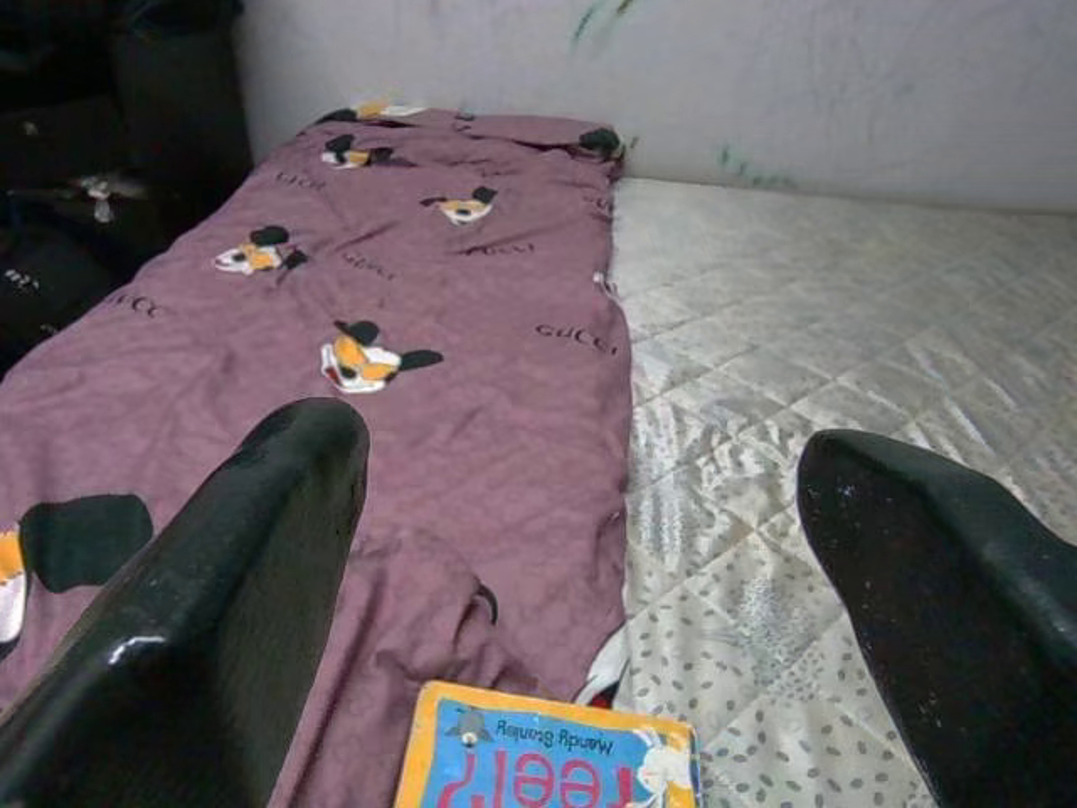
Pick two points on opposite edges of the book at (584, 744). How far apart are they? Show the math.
Physical size ~ 16.5 cm
Edge pixels: (408, 744), (694, 744)
Apparent size = 694 - 408 = 286 px
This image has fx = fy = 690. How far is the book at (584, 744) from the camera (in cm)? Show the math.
Distance from the camera = focal length * physical size / apparent size = 690 * 16.5 / 286 = 39.8 cm
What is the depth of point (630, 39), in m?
1.26
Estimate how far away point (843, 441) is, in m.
0.09
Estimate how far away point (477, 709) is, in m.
0.40
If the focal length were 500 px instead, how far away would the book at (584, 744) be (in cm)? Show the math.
Distance from the camera = focal length * physical size / apparent size = 500 * 16.5 / 286 = 28.8 cm
